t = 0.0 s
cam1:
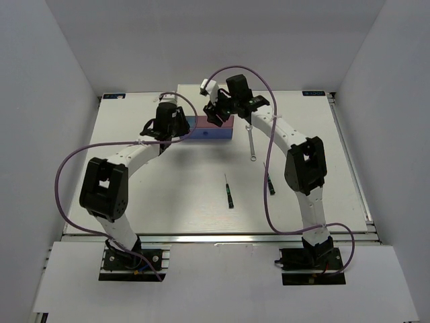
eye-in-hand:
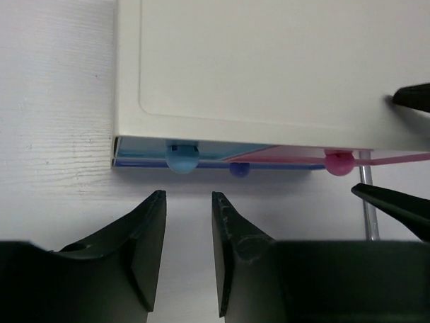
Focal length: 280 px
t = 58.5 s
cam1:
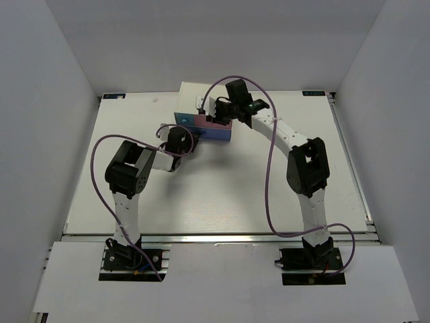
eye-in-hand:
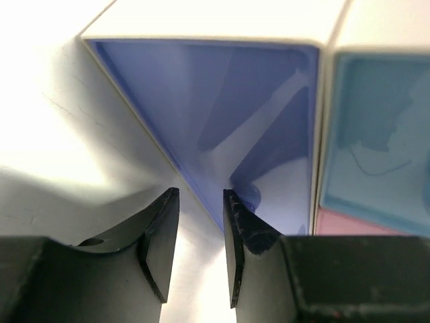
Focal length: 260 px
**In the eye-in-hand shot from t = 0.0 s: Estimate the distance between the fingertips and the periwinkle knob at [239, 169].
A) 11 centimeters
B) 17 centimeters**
A

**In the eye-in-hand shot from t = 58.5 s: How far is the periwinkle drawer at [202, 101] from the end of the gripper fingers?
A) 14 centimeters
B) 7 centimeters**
B

